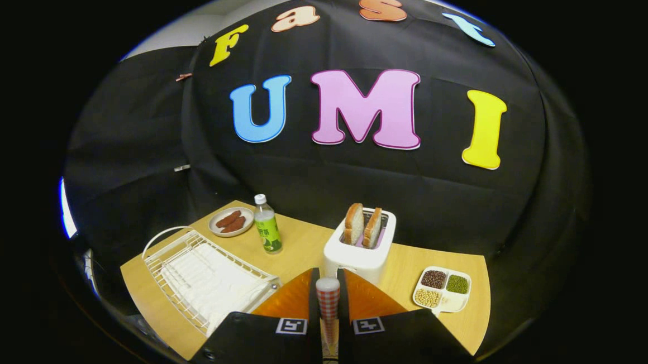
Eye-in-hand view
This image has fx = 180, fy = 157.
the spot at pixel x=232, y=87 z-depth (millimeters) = 661
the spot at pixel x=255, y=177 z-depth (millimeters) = 795
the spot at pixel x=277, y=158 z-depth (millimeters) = 705
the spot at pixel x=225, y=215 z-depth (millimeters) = 715
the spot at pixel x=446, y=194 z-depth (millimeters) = 507
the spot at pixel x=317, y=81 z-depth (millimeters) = 522
